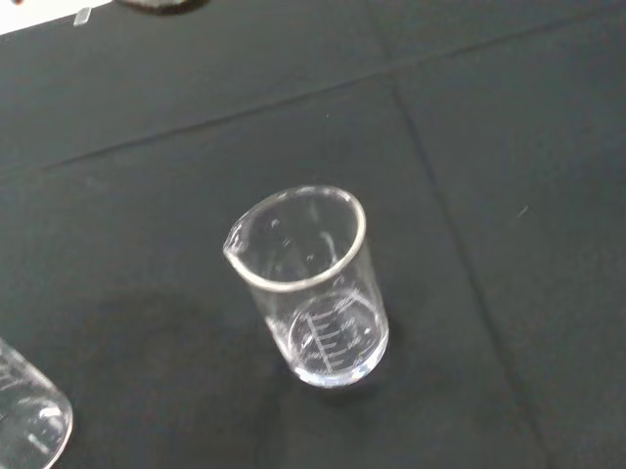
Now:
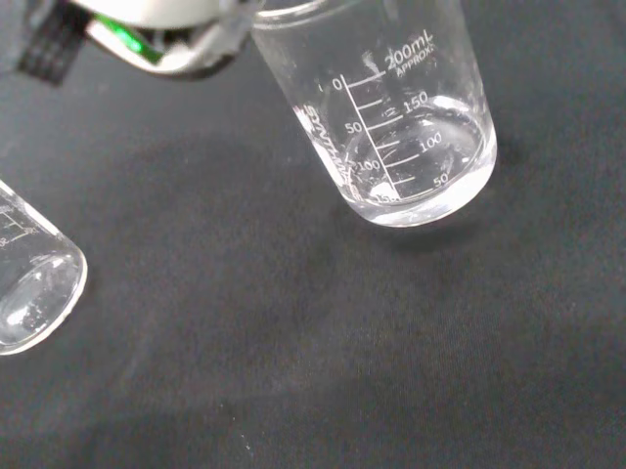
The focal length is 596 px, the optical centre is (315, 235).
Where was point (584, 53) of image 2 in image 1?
[438, 261]
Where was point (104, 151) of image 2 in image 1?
[65, 297]
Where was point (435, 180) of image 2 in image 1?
[355, 361]
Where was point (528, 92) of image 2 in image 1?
[405, 287]
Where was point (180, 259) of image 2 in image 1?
[155, 405]
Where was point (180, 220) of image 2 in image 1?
[150, 369]
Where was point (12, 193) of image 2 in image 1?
[19, 358]
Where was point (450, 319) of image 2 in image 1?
[366, 457]
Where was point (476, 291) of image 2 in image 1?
[381, 437]
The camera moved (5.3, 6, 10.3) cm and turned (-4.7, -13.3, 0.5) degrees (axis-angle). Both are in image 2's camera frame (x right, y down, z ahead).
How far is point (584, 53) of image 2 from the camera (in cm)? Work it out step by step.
Match in image 1: (438, 261)
Lens distortion: small
Without the rotation = (438, 261) rotated by (4.7, 13.3, -0.5) degrees = (592, 210)
Shift in y = 210 − 53 = 157 px
Pixels from centre = 210 − 235 = -25 px
Depth = (focal length × move down − pixels from centre × move ahead) / shift = (596 × 6 − (-25) × 10.3) / 157 = (3576 − (-257.5)) / 157 = 3833.5 / 157 = 24.4 cm
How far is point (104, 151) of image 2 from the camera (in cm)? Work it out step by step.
Match in image 1: (65, 297)
Lens distortion: small
Without the rotation = (65, 297) rotated by (4.7, 13.3, -0.5) degrees = (217, 247)
Shift in x = 217 − 104 = 113 px
Pixels from centre = 217 − 315 = -98 px
Depth = (focal length × move right − pixels from centre × move ahead) / shift = (596 × 5.3 − (-98) × 10.3) / 113 = (3158.8 − (-1009.4)) / 113 = 4168.2 / 113 = 36.9 cm
